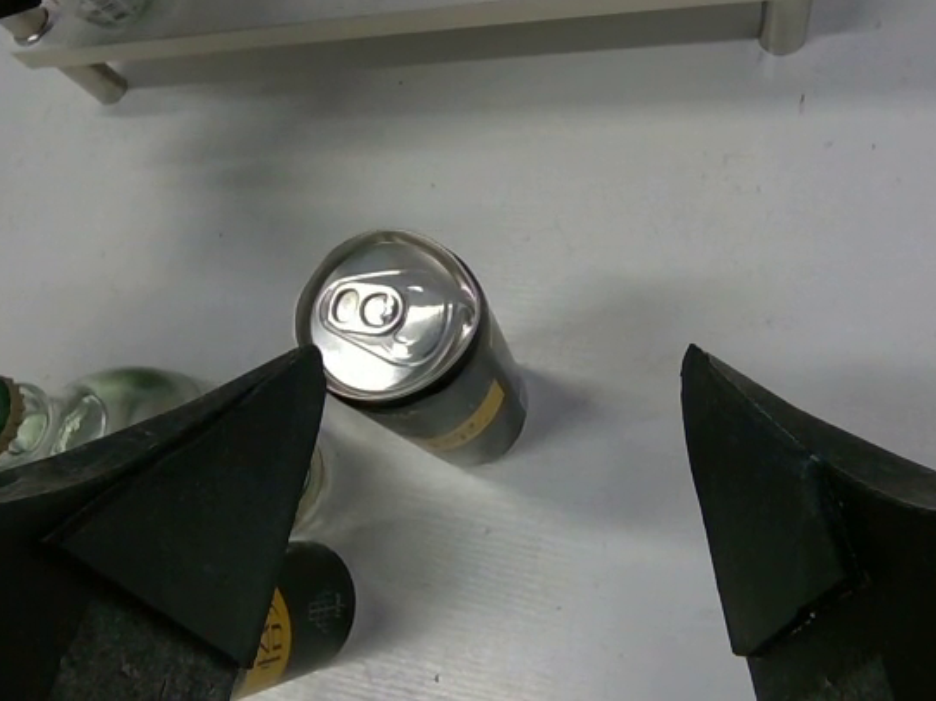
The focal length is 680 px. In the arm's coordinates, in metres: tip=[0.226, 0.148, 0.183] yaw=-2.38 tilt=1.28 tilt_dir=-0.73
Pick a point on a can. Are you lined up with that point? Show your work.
Can: pixel (396, 313)
Going straight down, the gripper lands at: (622, 469)
Error right in the picture ≈ -0.042 m
Error up in the picture ≈ 0.028 m
Picture right, in the arm's axes = (cos(yaw), sin(yaw)) = (cos(-2.38), sin(-2.38)) = (-0.724, -0.690)
Picture up, in the arm's axes = (-sin(yaw), cos(yaw)) = (0.690, -0.724)
Move = error right × picture right + error up × picture up = -0.042 × (-0.724, -0.690) + 0.028 × (0.690, -0.724) = (0.050, 0.009) m
Target = tip + move = (0.226, 0.148) + (0.050, 0.009) = (0.276, 0.157) m
Length of the move = √(0.050² + 0.009²) = 0.051 m
Lined up (within 0.02 m)? 0.051 ≥ 0.02, so no
